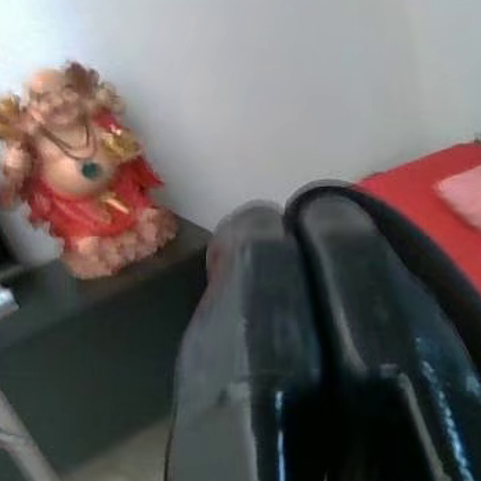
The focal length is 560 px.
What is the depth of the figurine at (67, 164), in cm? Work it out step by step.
True span ≈ 38.5 cm
Edges: (28, 83), (118, 270)
Apparent span = √((118 − 28)² + (270 − 83)²) = 208 px
Depth = focal length × true span / apparent span = 560 × 38.5 / 208 = 103.7 cm
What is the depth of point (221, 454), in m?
0.074
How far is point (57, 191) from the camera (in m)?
1.061
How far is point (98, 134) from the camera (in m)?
1.052
